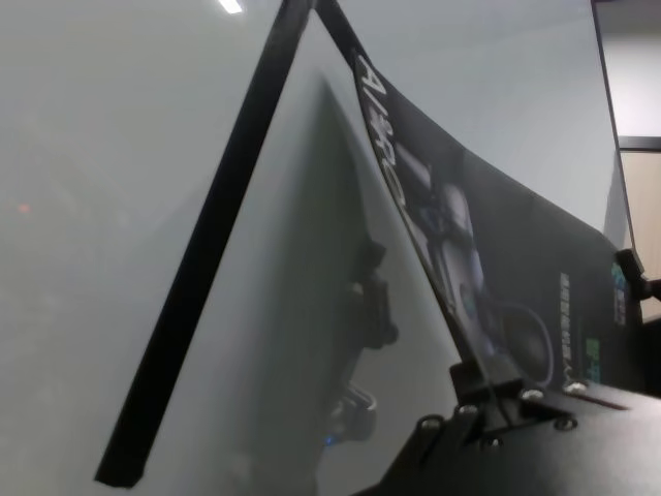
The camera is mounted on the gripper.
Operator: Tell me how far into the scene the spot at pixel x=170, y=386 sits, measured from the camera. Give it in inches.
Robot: 7.7 in.
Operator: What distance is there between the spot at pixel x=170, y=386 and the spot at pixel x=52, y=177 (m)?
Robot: 0.074 m.
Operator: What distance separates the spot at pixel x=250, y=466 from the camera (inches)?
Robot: 9.1 in.
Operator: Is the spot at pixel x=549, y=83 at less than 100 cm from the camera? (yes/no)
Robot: Yes.
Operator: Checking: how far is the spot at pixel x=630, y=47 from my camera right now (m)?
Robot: 2.106 m.
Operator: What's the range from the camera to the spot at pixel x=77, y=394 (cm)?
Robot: 16.8 cm.
